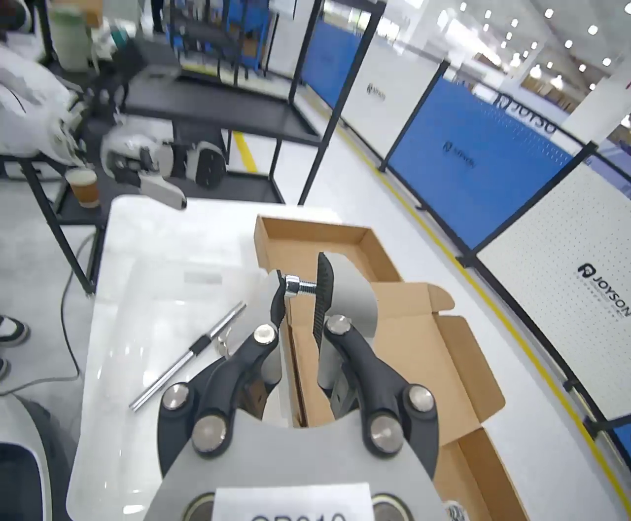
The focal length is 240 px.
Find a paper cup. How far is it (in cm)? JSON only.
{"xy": [84, 188], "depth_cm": 61.1}
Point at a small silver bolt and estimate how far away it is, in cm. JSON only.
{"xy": [296, 285], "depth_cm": 11.9}
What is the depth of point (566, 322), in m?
1.407
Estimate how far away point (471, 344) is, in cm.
40.7
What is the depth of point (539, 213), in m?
1.509
